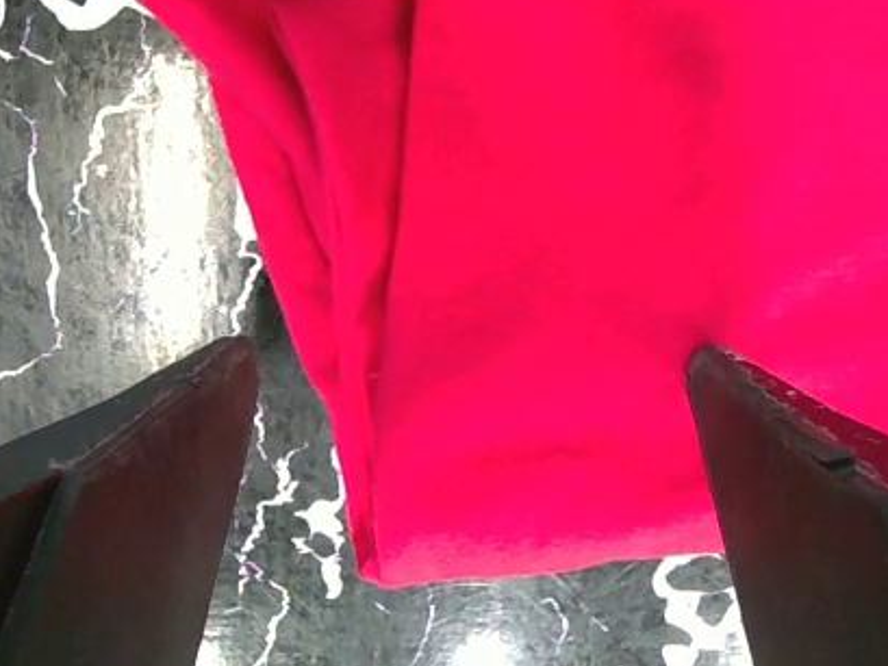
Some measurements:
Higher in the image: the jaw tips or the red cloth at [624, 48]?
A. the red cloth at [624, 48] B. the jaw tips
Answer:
A
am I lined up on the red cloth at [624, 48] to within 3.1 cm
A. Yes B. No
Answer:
B
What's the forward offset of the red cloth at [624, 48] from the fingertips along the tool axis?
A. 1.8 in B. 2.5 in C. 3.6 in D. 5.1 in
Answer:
A
